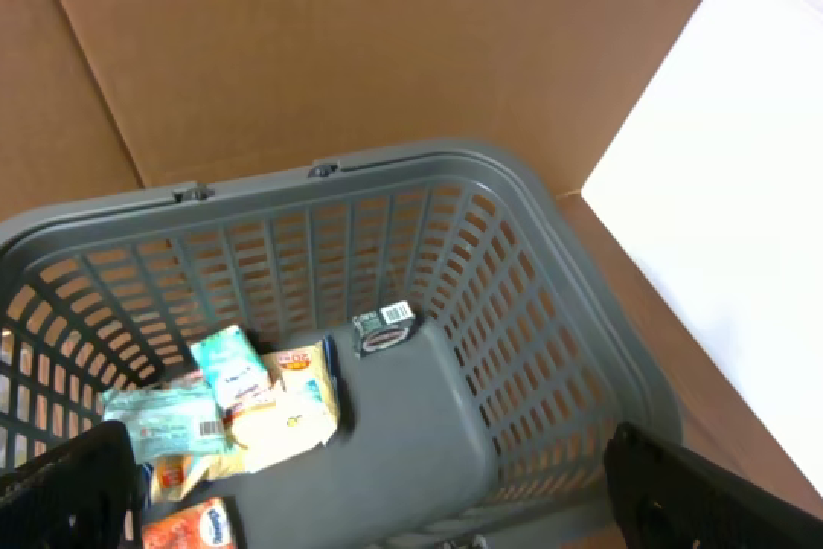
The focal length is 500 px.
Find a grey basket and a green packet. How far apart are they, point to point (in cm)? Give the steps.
Grey basket: at (84, 290), depth ≈ 40.3 cm
Green packet: at (169, 418), depth ≈ 44.9 cm
Gap in the image plane ≈ 12.9 cm
Depth gap = 44.9 - 40.3 = 4.6 cm
Distance = √(gap in the image plane² + depth gap²) = √(12.9² + 4.6²) = 13.7 cm
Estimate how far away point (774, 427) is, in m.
0.58
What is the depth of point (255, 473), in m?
0.50
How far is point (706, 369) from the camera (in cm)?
63.8
